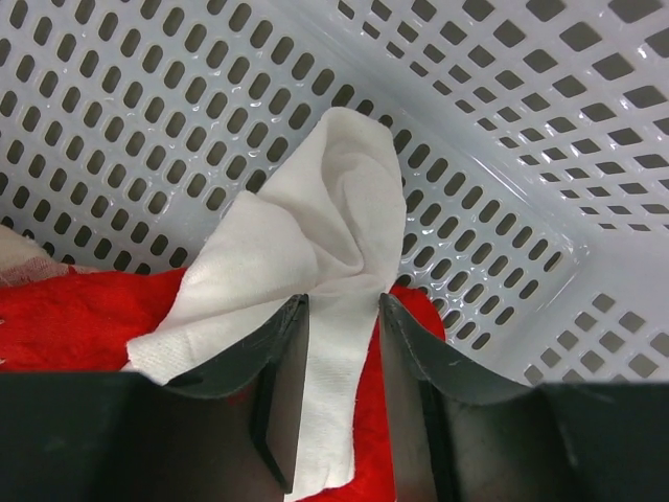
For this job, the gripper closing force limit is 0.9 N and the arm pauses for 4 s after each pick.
Let me know the depth of point 180,293. Answer in cm. No need to be exact. Return JSON.

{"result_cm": 15}

Would you say point 641,33 or the white sock at pixel 335,230 is farther from the camera? Return JSON.

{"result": "white sock at pixel 335,230"}

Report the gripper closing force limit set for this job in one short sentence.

The gripper closing force limit is 0.9 N.

If you measured from the camera, would point 437,304 or point 161,355 be closer? Return JSON.

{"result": "point 161,355"}

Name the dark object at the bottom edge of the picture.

Black gripper fingers

From where this photo was taken, how far away is the point at pixel 94,314 (cm)? No need to be exact. Return JSON.

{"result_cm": 14}

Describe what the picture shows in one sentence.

A black two-fingered gripper is positioned at a piece of white fabric lying with red fabric in a light grey plastic basket full of slots.

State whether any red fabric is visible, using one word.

Yes

